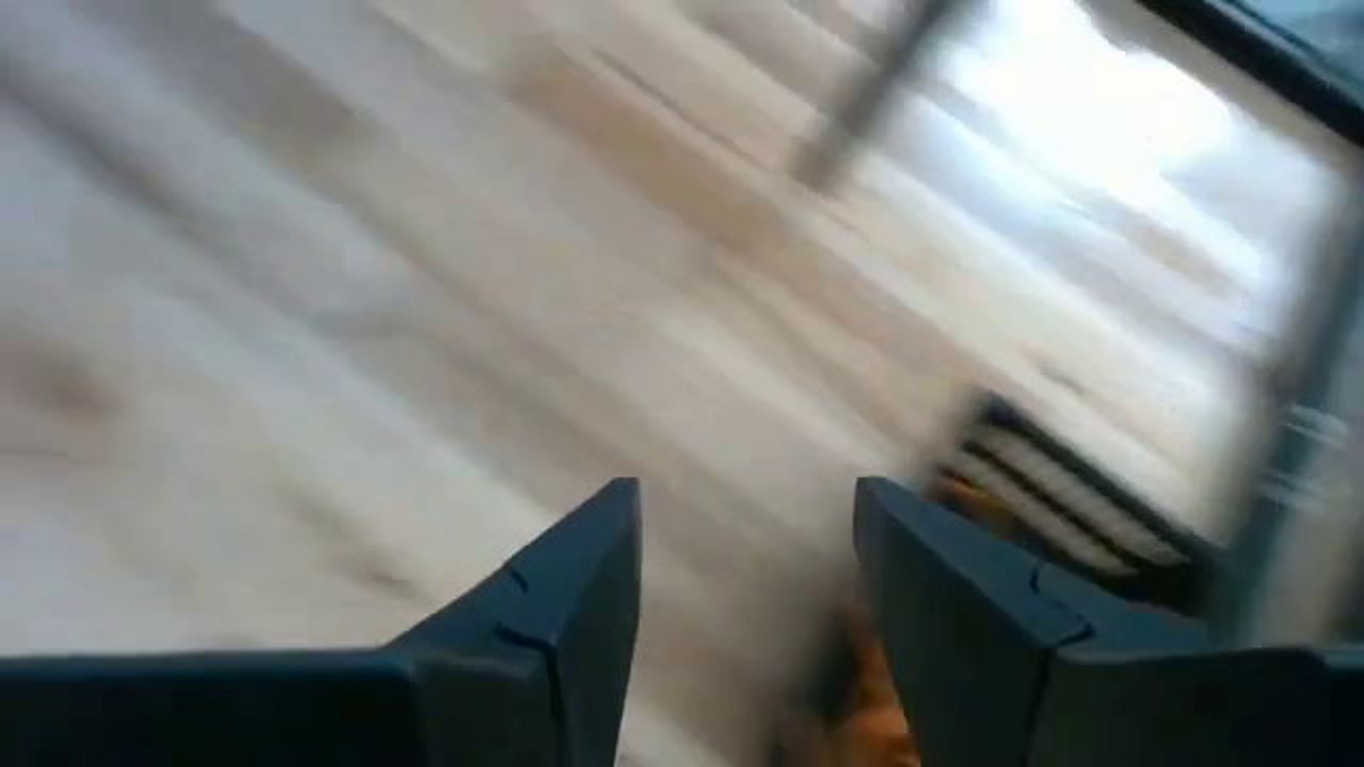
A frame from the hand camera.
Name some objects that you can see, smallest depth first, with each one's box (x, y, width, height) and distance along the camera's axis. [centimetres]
1. black tray: [774, 394, 449, 373], 26.3 cm
2. dark metal frame: [795, 0, 569, 641], 31.8 cm

